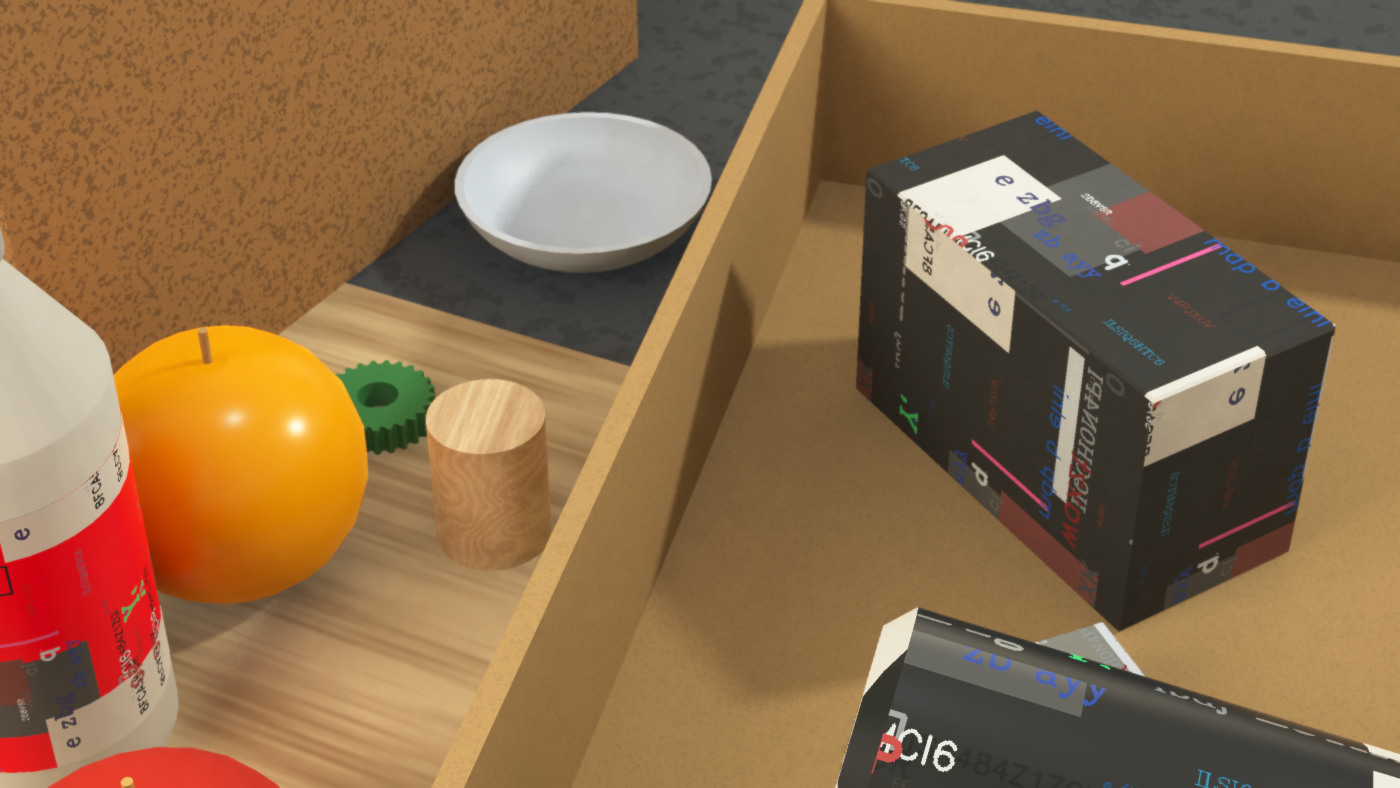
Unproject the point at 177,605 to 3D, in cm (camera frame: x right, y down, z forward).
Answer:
(-14.5, 5.9, 64.2)

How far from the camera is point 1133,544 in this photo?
608 mm

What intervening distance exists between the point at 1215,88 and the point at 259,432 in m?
0.332

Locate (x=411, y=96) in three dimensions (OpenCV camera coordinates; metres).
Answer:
(-0.094, -0.097, 0.758)

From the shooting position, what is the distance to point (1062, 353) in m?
0.606

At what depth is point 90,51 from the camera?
62.4 centimetres

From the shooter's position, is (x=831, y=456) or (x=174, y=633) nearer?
(x=174, y=633)

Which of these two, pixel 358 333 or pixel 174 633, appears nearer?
pixel 174 633

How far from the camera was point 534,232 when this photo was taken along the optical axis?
78.0cm

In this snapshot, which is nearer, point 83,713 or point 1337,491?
point 83,713

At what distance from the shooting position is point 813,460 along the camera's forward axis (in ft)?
2.249

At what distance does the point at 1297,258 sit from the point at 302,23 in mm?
331

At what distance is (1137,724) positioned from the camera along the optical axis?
472 mm

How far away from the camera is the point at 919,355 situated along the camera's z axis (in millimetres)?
671

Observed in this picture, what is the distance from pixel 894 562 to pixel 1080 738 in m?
0.185

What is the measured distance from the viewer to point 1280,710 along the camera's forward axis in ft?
1.986

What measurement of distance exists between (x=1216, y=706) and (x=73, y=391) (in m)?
0.263
